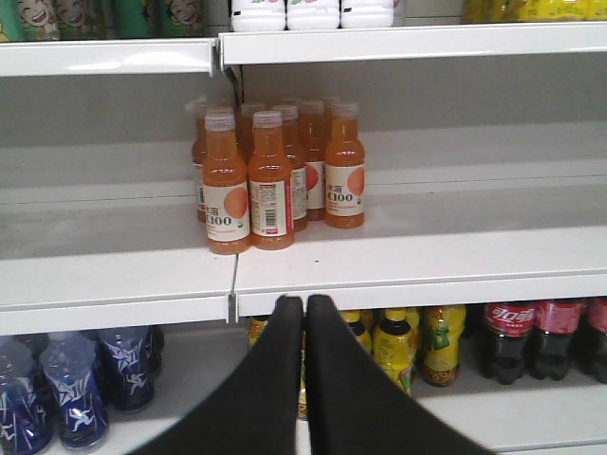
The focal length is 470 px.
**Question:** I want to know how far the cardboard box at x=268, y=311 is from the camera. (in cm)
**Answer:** I can't see the cardboard box here.

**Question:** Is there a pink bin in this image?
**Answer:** no

